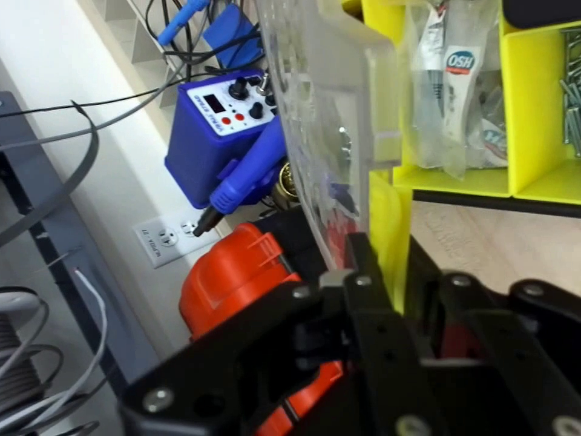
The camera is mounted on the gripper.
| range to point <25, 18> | 79.3 cm. |
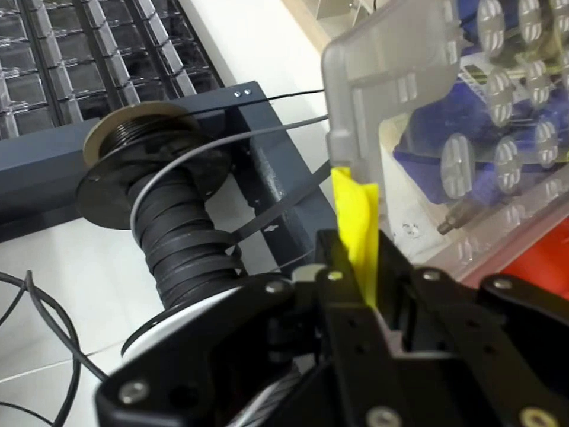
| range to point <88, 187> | 40.2 cm. |
